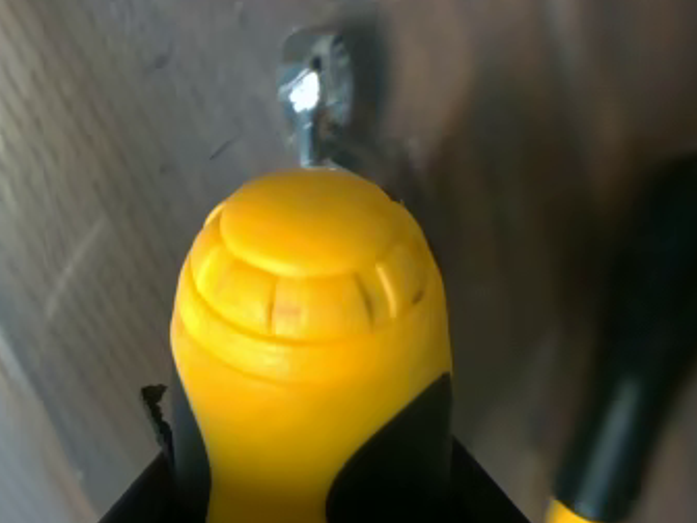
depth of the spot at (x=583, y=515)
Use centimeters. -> ~15.2cm
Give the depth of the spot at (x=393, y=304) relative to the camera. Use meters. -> ~0.069m
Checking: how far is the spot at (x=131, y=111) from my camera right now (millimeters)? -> ~128mm
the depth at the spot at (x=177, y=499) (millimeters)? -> ~75mm
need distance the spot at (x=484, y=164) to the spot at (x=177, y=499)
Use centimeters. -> ~9.0cm
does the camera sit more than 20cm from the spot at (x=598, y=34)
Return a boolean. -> False
